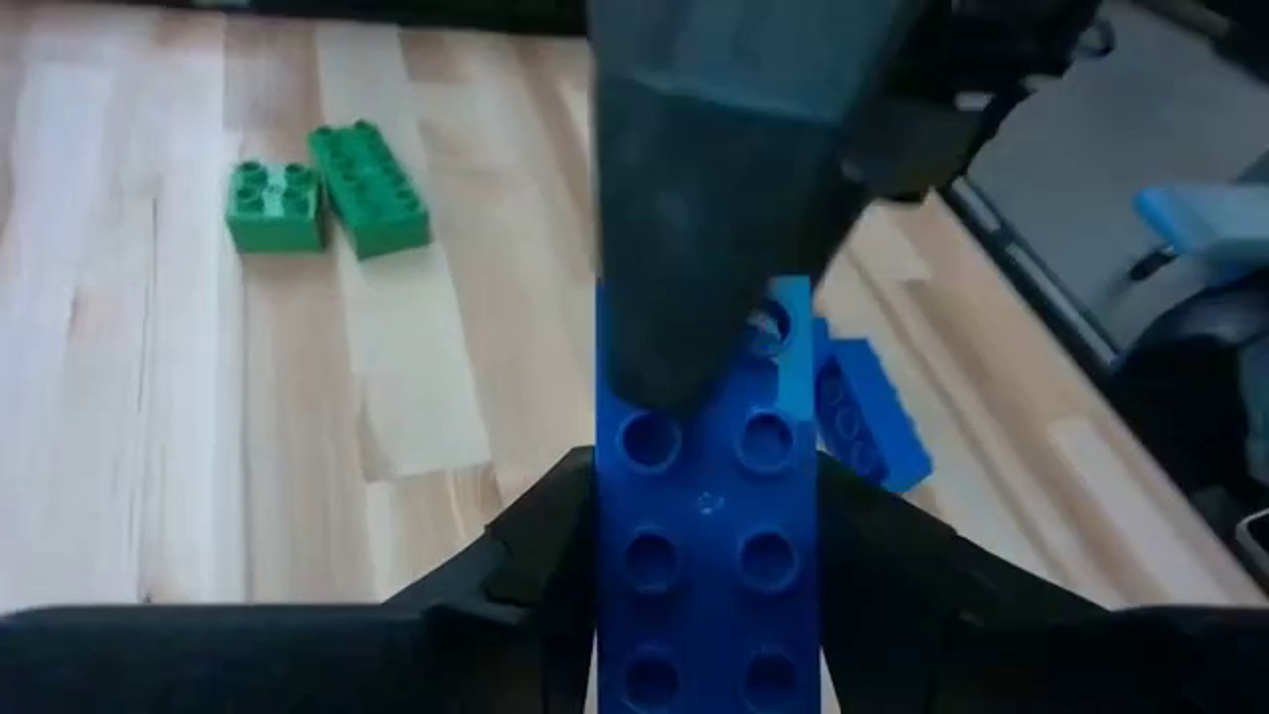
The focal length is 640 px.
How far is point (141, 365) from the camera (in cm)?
21.1
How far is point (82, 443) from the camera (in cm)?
19.3
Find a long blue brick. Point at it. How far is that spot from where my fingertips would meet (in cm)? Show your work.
Where the fingertips would meet: pixel (699, 475), depth ≈ 11.0 cm
Long blue brick: pixel (710, 536), depth ≈ 8.7 cm
Ahead = object depth - fingertip depth = 8.7 - 11.0 = -2.3 cm
Right of the fingertips ≈ -0.1 cm
Down from the fingertips ≈ 0.4 cm
Total distance = √(ahead² + right² + down²) = √((-2.3)² + (-0.1)² + 0.4²) = 2.3 cm
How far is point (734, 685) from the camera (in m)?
0.085
